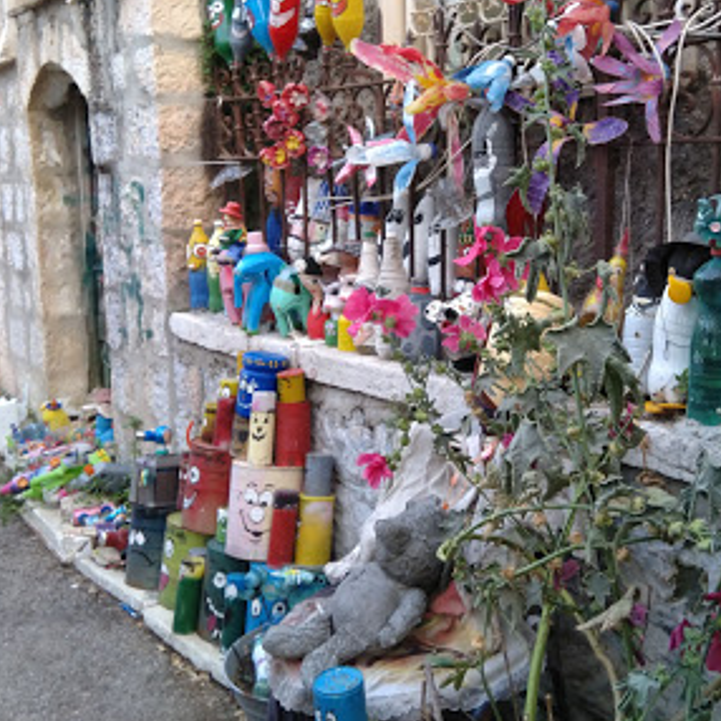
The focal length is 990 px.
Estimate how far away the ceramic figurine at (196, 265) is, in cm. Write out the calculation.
Opposite edges: (196, 220), (197, 310)
Actual size ~ 39.0 cm
Size in pixels = sqrt((197 - 196)**2 + (310 - 220)**2) = 90 px
Distance = focal length * actual size / size in pixels = 990 * 39.0 / 90 = 429.0 cm
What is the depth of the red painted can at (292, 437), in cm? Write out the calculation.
Opposite edges: (294, 402), (292, 467)
Actual size ~ 22.6 cm
Size in pixels = sqrt((294 - 292)**2 + (467 - 402)**2) = 65 px
Distance = focal length * actual size / size in pixels = 990 * 22.6 / 65 = 344.2 cm
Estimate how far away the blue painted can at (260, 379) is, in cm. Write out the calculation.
Opposite edges: (247, 351), (247, 417)
Actual size ~ 23.2 cm
Size in pixels = 417 - 351 = 66 px
Distance = focal length * actual size / size in pixels = 990 * 23.2 / 66 = 348.0 cm
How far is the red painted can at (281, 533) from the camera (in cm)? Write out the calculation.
Opposite edges: (287, 490), (279, 567)
Actual size ~ 26.4 cm
Size in pixels = sqrt((287 - 279)**2 + (567 - 490)**2) = 77 px
Distance = focal length * actual size / size in pixels = 990 * 26.4 / 77 = 339.4 cm
